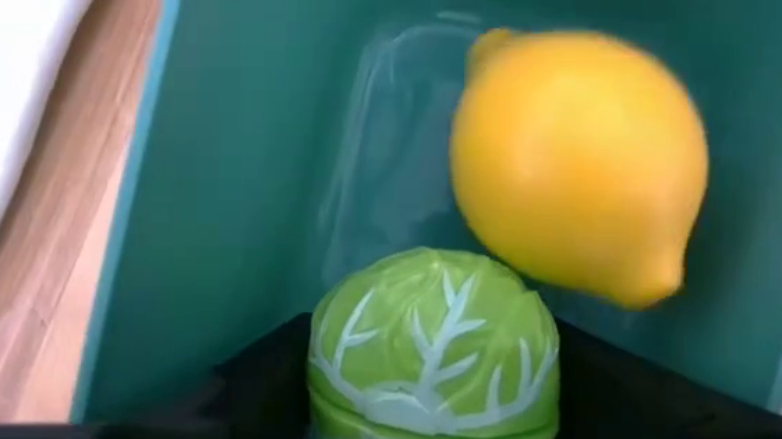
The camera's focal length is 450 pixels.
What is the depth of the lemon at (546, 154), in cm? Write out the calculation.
Actual span ≈ 4.7 cm
Endpoints: (452, 131), (704, 193)
Span in the image = √((704 − 452)² + (193 − 131)²) = 260 px
Distance = focal length × actual span ÷ span in the image = 450 × 4.7 ÷ 260 = 8.1 cm
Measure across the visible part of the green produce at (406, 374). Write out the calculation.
Actual span ≈ 4.5 cm
Endpoints: (308, 374), (559, 374)
Span in the image = 559 − 308 = 251 px
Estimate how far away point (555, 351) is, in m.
0.080
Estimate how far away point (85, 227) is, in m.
0.132
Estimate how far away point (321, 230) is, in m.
0.116
